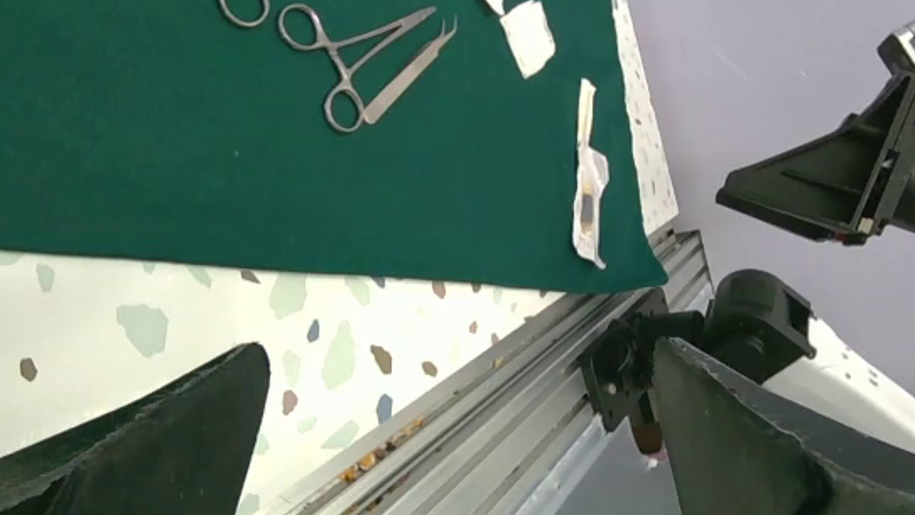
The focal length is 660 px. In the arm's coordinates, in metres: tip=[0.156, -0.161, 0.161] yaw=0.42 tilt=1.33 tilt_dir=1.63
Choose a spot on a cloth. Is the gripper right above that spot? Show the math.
Cloth: at (132, 125)
Going straight down, the gripper lands at: (114, 380)
Gap right in the image: about -0.010 m, ignoring height (the point only appears right of the landing spot because of the viewpoint)
Gap up in the image: about 0.096 m
Image right, in the arm's axes = (cos(yaw), sin(yaw)) = (cos(0.42), sin(0.42)) = (0.913, 0.408)
Image up, in the arm's axes = (-sin(yaw), cos(yaw)) = (-0.408, 0.913)
Move = gap right * image right + gap up * image up = -0.010 * (0.913, 0.408) + 0.096 * (-0.408, 0.913) = (-0.048, 0.084) m
Goal = tip + move = (0.156, -0.161) + (-0.048, 0.084) = (0.108, -0.077) m
Distance to move = sqrt((-0.048)^2 + 0.084^2) = 0.097 m
Lined up (within 0.02 m)? 0.097 >= 0.02, so no
